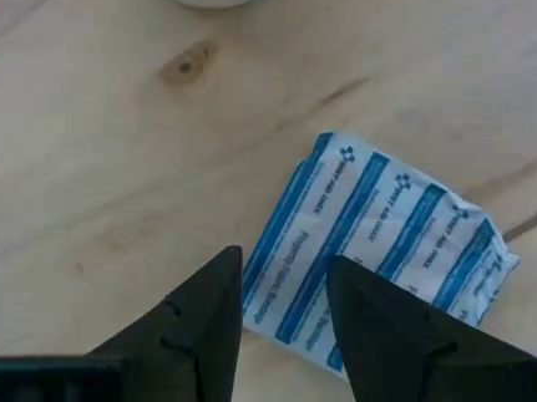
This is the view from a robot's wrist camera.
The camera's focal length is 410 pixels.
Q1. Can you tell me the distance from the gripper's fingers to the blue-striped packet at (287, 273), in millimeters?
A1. 3 mm

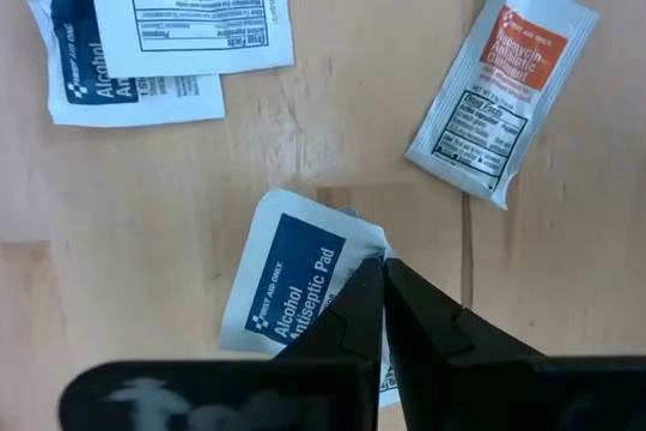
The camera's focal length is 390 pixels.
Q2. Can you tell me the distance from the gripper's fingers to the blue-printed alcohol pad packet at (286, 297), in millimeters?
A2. 38 mm

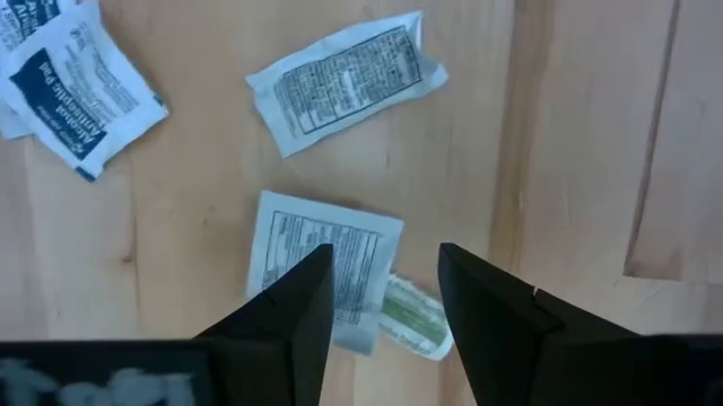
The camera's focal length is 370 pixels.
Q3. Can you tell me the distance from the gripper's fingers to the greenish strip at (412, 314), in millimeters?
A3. 31 mm

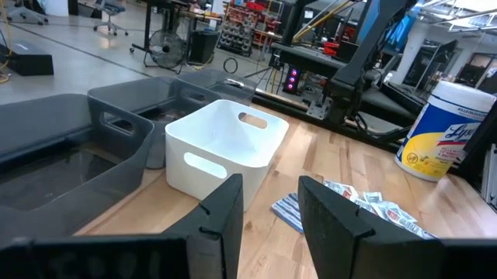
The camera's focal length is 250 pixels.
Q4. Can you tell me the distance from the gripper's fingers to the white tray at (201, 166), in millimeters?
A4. 256 mm

